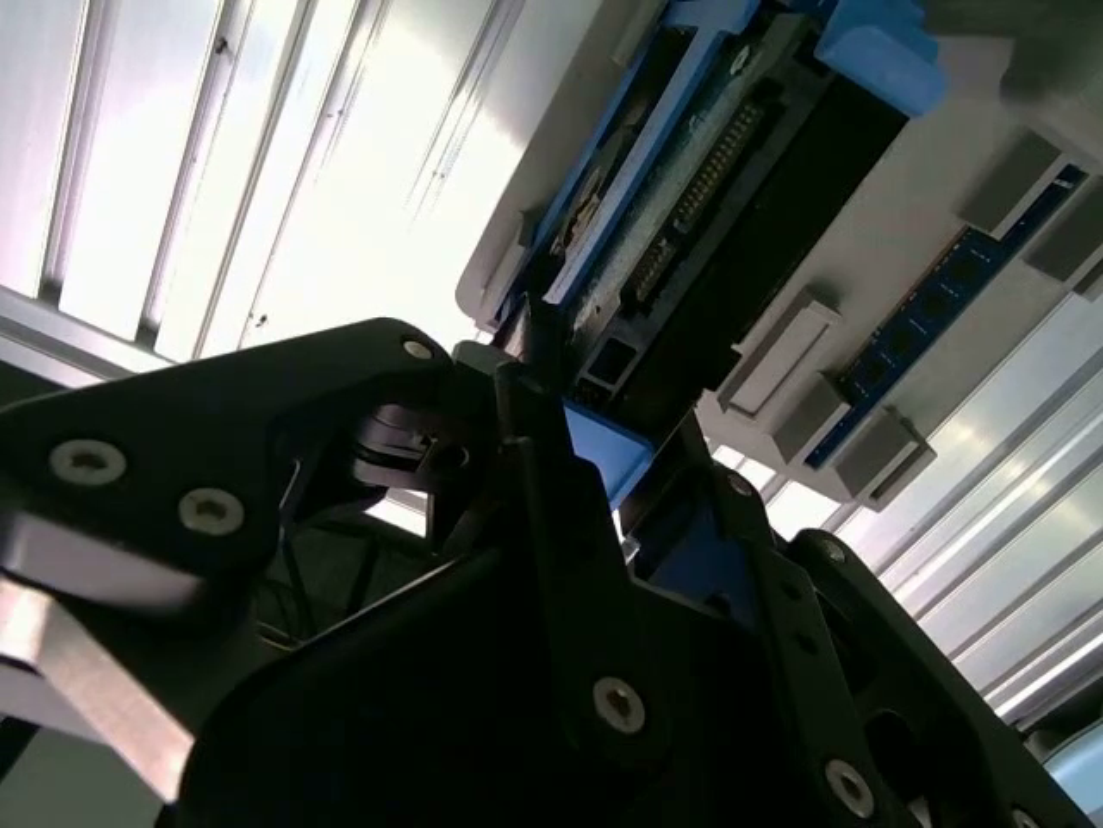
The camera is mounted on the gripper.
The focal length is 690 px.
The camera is 26 centimeters above the table.
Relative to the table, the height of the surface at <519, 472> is 19 centimeters.
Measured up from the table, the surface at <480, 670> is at 22 centimeters.
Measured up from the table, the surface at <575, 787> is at 23 centimeters.
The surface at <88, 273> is 0 centimeters above the table.
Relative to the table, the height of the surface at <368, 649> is 22 centimeters.
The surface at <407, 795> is 23 centimeters above the table.
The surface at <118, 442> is 21 centimeters above the table.
